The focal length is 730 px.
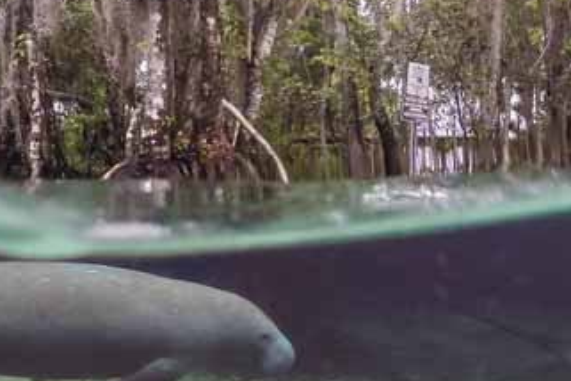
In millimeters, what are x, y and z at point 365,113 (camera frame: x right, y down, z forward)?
(1169, -1146, 11675)

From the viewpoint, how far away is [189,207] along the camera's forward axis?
664 centimetres

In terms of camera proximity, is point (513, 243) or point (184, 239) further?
point (513, 243)

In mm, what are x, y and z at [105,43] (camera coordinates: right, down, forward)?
(-2369, -1919, 9627)

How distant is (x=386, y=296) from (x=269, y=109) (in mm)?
4058

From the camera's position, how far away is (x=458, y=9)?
11882mm

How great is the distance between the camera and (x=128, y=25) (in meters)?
9.71

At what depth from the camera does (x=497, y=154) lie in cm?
1159

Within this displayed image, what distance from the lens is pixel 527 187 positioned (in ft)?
24.9

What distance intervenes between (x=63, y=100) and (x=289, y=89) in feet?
11.5

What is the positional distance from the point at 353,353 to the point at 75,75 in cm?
565

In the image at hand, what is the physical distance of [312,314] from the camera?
7.08m

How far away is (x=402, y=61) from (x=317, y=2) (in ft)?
5.10

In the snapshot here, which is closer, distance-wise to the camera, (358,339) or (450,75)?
(358,339)

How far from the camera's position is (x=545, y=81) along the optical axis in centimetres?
1186

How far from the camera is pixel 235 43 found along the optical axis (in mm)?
10537

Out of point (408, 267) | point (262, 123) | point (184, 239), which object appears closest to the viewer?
point (184, 239)

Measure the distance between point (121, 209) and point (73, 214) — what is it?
0.67 metres

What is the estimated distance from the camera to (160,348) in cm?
457

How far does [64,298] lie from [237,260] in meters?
2.88

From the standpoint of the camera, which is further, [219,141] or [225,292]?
[219,141]

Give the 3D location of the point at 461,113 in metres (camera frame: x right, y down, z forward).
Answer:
(2.67, -1.16, 12.16)

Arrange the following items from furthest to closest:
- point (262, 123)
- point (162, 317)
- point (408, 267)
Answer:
point (262, 123) → point (408, 267) → point (162, 317)
